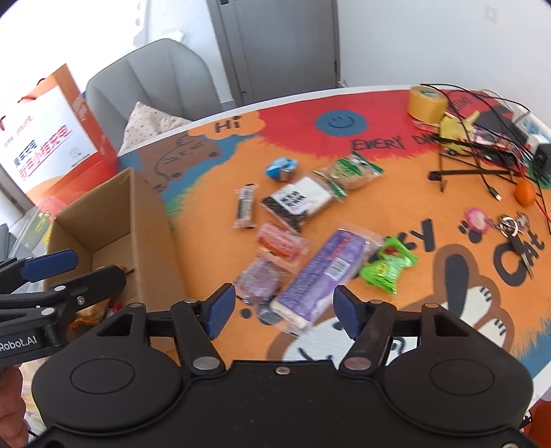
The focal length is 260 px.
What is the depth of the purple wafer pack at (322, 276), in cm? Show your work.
Actual size ≈ 11.4 cm
Edges: (286, 319), (360, 234)
Size in pixels = sqrt((360 - 286)^2 + (319 - 234)^2) = 113 px
Distance from the camera = focal length * actual size / size in pixels = 260 * 11.4 / 113 = 26.2 cm
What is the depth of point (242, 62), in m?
1.57
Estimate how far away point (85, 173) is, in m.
0.38
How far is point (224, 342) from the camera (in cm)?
24.4
